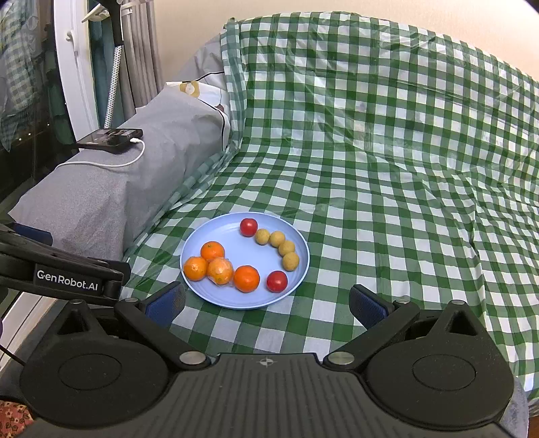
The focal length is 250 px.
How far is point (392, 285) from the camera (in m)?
0.356
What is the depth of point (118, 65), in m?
0.605
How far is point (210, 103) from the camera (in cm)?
65.6
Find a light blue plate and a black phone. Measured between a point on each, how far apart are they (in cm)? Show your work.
Light blue plate: pixel (242, 250), depth ≈ 41.7 cm
Black phone: pixel (111, 140), depth ≈ 38.3 cm
Offset across the image ≈ 31.6 cm
Depth offset = 41.7 − 38.3 = 3.4 cm
Distance = √(offset across the image² + depth offset²) = √(31.6² + 3.4²) = 31.8 cm
